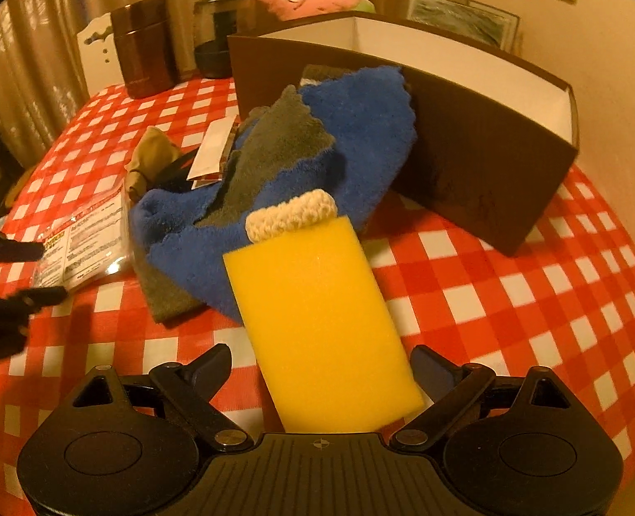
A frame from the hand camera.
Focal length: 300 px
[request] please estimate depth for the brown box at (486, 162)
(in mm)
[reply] Maybe 190 millimetres.
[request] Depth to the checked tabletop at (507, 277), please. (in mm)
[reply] 216 millimetres from the camera.
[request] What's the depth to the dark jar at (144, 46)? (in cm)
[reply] Maybe 37.5 centimetres.
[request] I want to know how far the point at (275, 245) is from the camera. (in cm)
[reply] That's 15.4 centimetres.
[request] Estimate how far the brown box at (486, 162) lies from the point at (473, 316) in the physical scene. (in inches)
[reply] 4.3 inches or so.
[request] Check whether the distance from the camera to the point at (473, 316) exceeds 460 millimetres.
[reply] No
